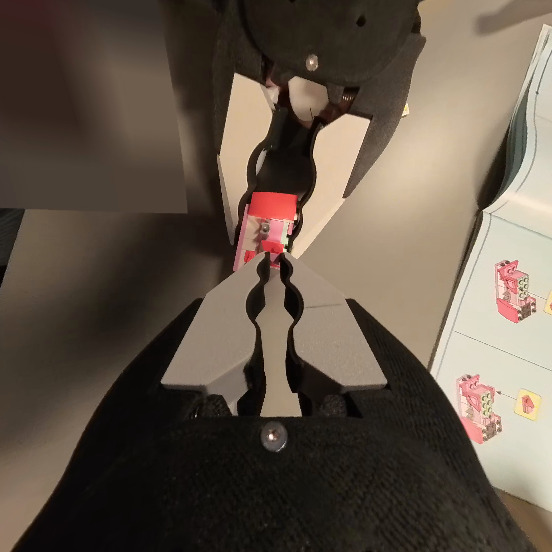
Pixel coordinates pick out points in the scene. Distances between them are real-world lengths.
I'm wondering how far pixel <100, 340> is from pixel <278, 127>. ~19.8 centimeters
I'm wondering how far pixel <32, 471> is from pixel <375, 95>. ~32.6 centimeters
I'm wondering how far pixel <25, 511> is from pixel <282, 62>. ~32.8 centimeters
